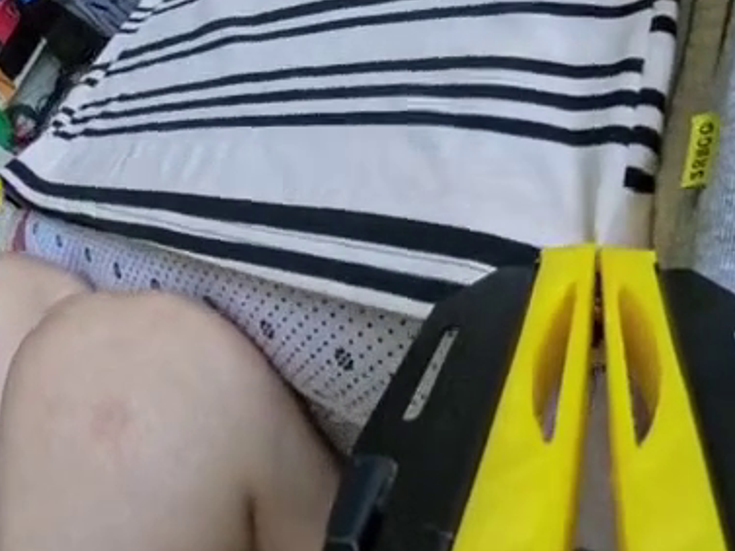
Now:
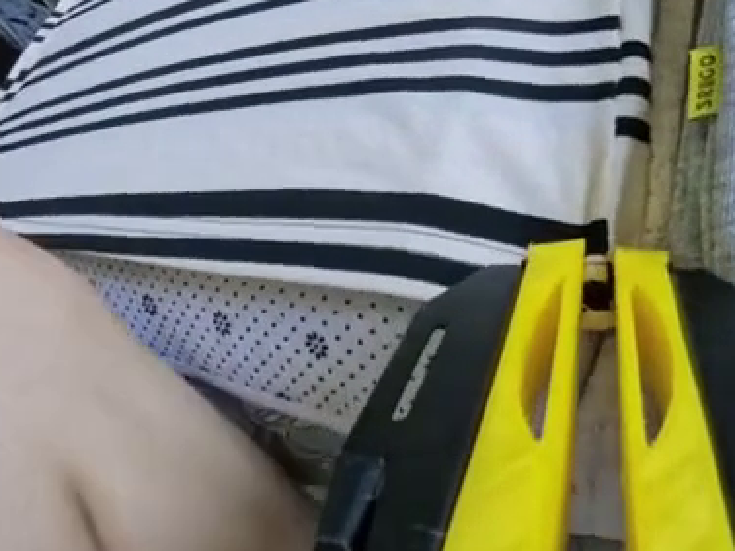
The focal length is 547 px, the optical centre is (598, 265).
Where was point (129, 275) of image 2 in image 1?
[192, 271]
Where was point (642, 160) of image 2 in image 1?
[646, 214]
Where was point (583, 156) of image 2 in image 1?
[596, 201]
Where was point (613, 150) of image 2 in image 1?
[621, 199]
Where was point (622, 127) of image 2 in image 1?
[631, 178]
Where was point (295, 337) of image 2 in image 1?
[326, 350]
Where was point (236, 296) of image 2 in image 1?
[284, 303]
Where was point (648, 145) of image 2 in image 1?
[652, 199]
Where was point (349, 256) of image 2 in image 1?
[380, 279]
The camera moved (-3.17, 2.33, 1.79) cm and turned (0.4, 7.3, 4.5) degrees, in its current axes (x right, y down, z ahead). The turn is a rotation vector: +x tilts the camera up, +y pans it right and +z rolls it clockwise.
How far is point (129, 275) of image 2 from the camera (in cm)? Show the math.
In image 1: (192, 271)
Lens distortion: too large to triangulate
Depth by eye ~ 27.6 cm
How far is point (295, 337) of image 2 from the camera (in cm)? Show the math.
In image 1: (326, 350)
Lens distortion: too large to triangulate
Depth by eye ~ 24.8 cm
